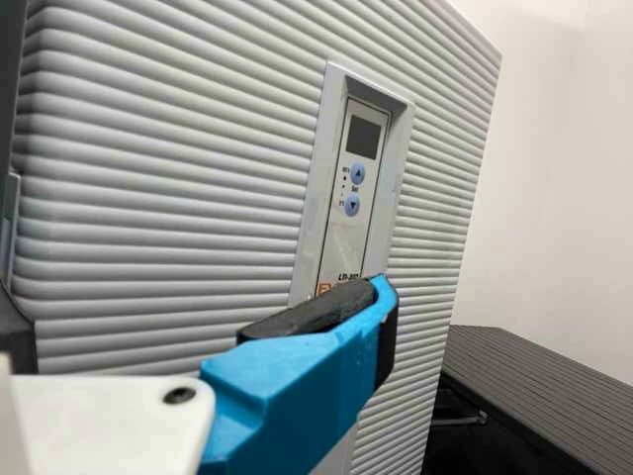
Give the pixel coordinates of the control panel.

(363,148)

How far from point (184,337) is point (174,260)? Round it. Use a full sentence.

The 3D distance between point (174,260) and point (184,337) comes to 4 centimeters.

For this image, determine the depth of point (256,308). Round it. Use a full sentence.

The estimated depth of point (256,308) from the camera is 23 centimeters.

